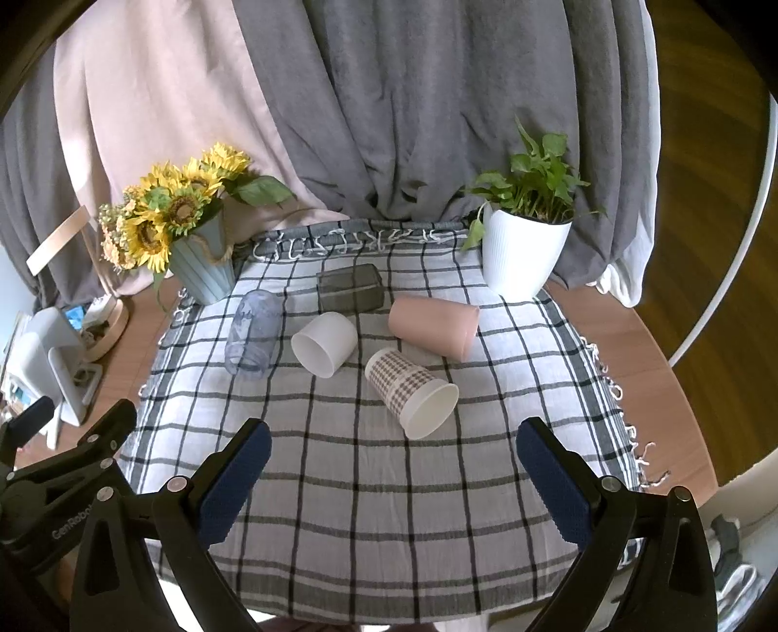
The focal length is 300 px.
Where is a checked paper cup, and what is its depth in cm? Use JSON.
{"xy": [422, 400], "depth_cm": 27.5}
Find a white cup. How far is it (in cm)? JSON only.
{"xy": [325, 343], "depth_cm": 33.6}
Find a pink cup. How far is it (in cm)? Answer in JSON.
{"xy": [438, 325], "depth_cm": 35.5}
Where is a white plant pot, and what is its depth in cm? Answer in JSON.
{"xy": [522, 249], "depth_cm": 38.3}
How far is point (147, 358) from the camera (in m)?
0.407
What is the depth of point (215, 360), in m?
0.395
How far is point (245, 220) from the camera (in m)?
0.508
